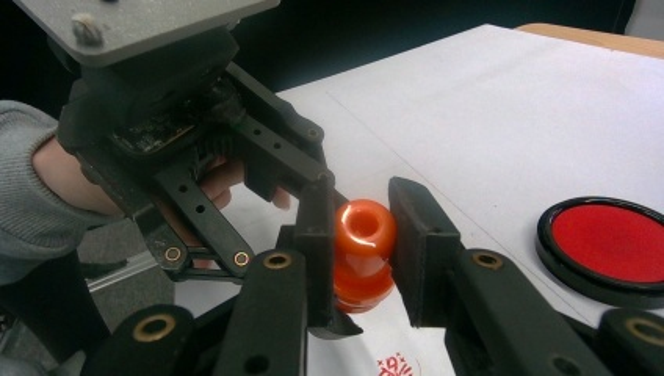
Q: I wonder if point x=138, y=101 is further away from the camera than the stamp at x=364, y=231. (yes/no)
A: yes
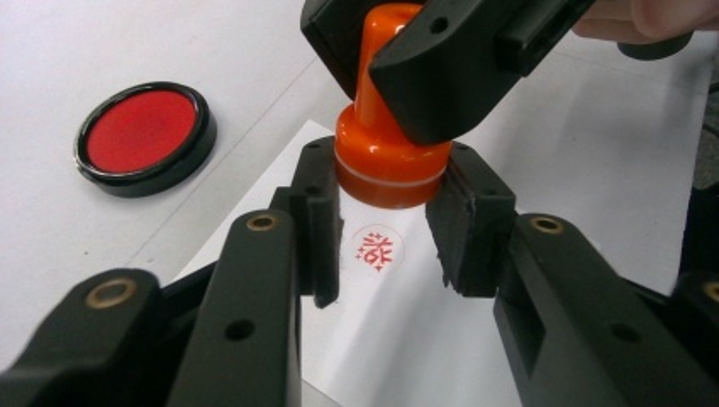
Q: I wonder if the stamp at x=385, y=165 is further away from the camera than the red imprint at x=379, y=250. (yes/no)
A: no
